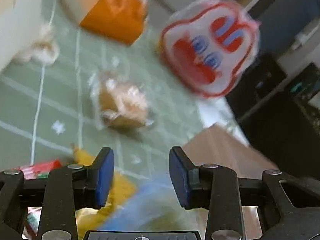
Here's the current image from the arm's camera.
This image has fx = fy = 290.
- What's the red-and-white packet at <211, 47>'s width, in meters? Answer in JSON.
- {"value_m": 0.212}
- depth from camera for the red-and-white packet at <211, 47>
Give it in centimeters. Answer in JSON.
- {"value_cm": 61.8}
